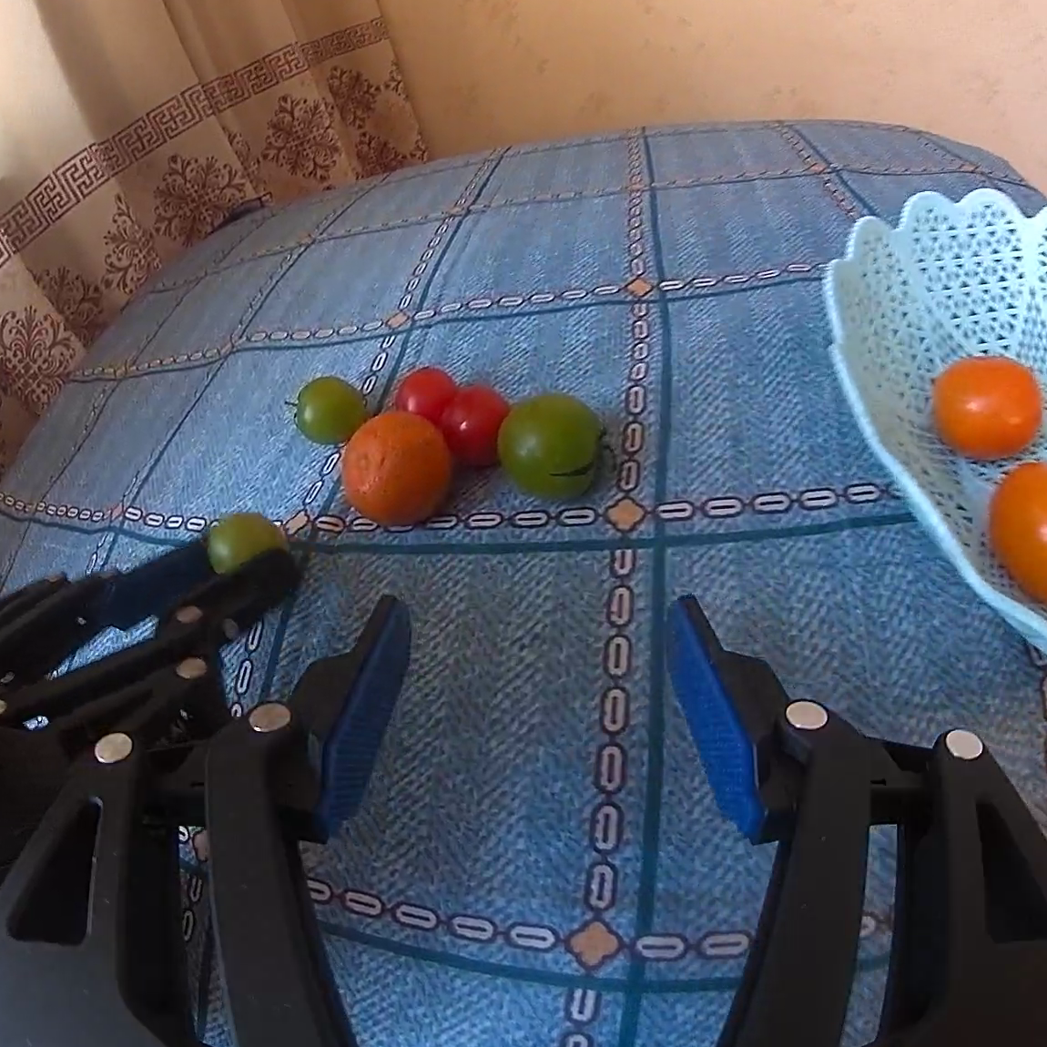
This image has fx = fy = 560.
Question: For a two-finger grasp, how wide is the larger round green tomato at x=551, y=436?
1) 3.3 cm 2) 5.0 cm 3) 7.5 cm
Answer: 1) 3.3 cm

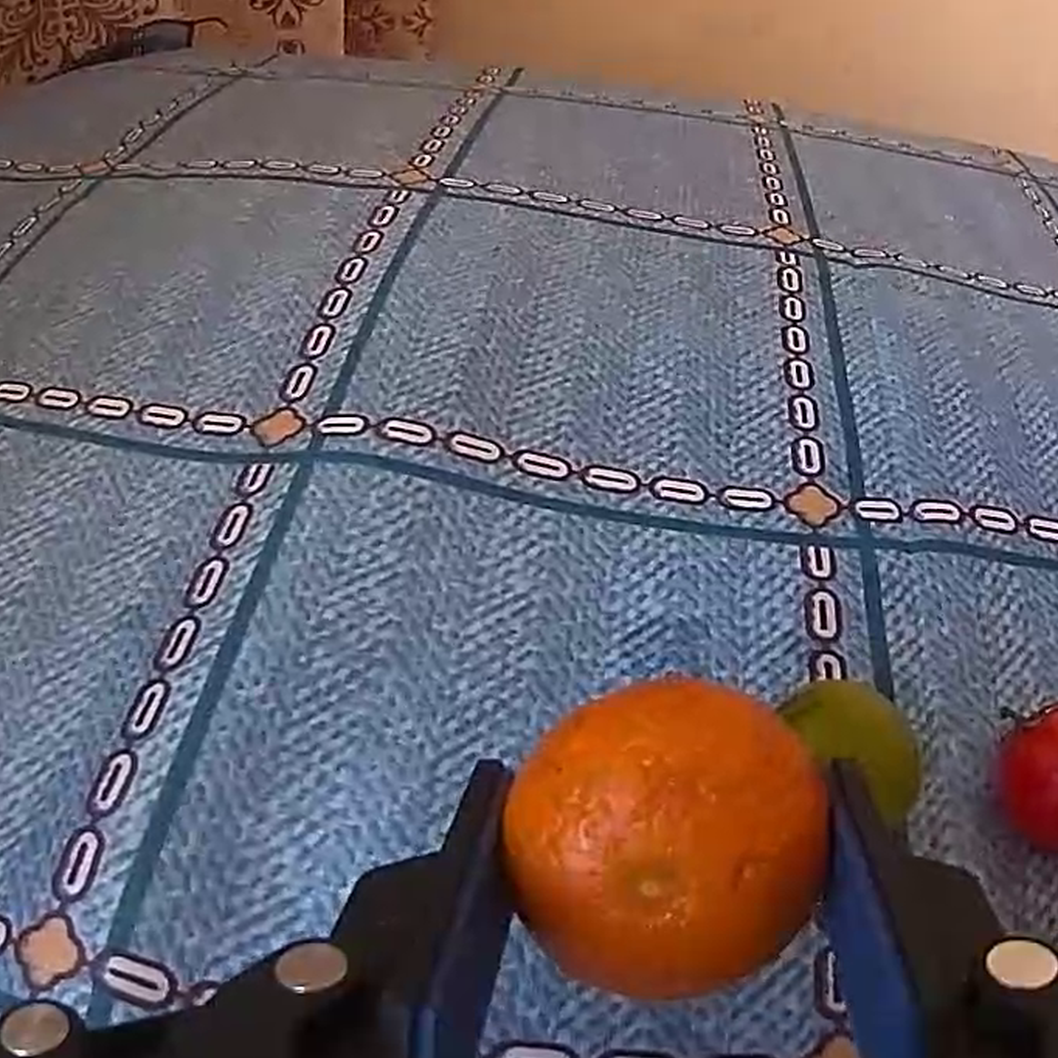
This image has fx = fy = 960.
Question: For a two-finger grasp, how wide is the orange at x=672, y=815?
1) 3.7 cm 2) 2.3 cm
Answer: 1) 3.7 cm

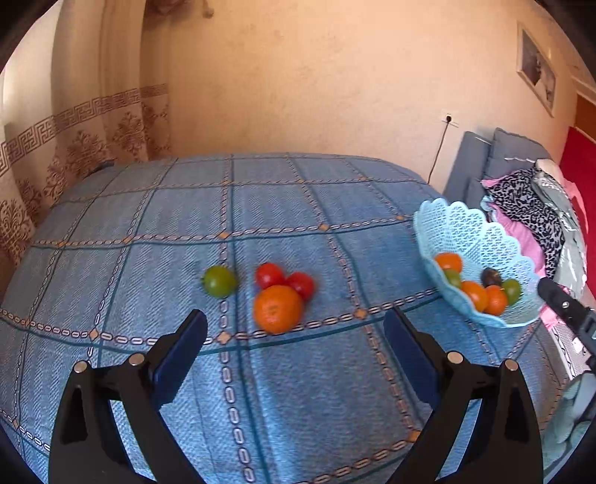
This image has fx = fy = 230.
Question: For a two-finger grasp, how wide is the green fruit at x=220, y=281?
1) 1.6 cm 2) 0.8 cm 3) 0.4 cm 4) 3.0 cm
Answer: 4) 3.0 cm

